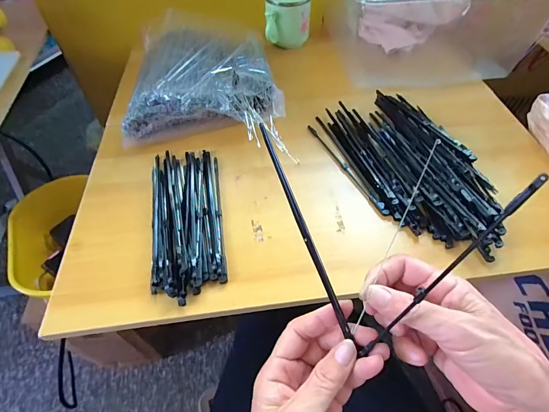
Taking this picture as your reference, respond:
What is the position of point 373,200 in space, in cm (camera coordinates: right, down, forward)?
(11.5, -0.6, 37.7)

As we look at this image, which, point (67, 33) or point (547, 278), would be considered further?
point (67, 33)

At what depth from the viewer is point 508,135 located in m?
0.445

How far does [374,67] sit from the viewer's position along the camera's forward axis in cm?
54.7

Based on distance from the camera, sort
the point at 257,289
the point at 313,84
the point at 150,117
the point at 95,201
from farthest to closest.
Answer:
1. the point at 313,84
2. the point at 150,117
3. the point at 95,201
4. the point at 257,289

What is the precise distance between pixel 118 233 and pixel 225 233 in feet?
0.383

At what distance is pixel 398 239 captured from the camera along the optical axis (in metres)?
0.356

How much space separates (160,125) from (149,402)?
0.617 meters

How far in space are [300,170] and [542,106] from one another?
0.338 meters

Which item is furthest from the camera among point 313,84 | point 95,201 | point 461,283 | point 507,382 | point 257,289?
point 313,84

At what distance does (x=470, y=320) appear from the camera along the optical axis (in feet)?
0.675

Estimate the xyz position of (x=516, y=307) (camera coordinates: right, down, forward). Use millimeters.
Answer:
(339, 143, 448)

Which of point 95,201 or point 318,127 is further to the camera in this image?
point 318,127

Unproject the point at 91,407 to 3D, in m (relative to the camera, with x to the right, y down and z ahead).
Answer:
(-0.392, 0.433, 0.728)

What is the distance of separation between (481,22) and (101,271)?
692mm

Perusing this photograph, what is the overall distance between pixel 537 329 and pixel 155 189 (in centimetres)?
51.4

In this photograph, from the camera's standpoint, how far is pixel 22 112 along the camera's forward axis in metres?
1.327

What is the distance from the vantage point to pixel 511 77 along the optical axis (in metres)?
0.848

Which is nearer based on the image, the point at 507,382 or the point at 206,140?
the point at 507,382

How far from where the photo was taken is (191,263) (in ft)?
1.078

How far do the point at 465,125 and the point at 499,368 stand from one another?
0.370 meters

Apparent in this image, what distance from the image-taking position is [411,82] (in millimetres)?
520

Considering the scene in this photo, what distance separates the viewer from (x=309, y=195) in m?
0.392
